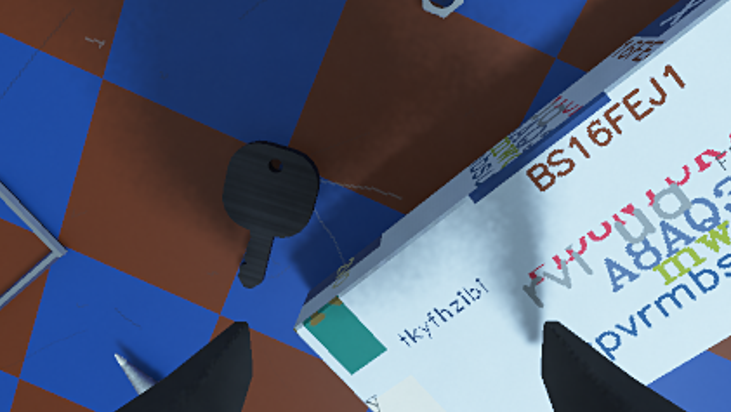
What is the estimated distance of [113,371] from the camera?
0.561ft

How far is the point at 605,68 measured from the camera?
11.9 centimetres

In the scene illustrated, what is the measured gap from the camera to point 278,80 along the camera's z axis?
135mm

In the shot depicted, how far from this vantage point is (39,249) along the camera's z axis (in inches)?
6.26

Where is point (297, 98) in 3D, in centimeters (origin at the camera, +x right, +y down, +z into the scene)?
(-1.8, -2.9, 13.6)

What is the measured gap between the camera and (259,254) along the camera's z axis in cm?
14.9

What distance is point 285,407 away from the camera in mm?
169

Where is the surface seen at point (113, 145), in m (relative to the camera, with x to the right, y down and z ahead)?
(-0.071, -0.017, 0.146)

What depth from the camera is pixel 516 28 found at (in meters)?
0.126

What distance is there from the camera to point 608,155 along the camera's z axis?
112 mm
